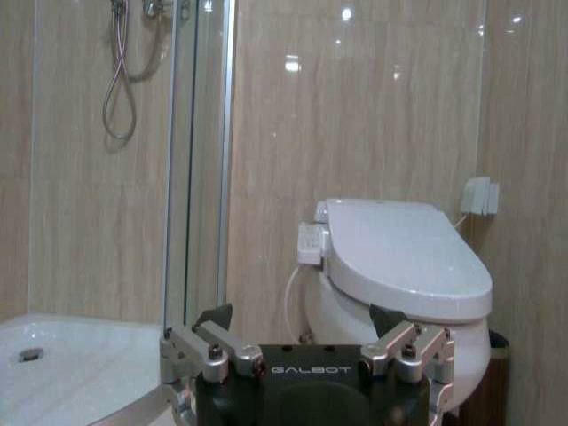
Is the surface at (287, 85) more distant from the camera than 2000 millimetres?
No.

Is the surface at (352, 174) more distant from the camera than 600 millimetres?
Yes.

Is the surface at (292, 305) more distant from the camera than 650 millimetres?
Yes.

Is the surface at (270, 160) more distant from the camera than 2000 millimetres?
No.

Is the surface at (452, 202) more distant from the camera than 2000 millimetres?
No.

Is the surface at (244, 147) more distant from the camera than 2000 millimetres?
No.

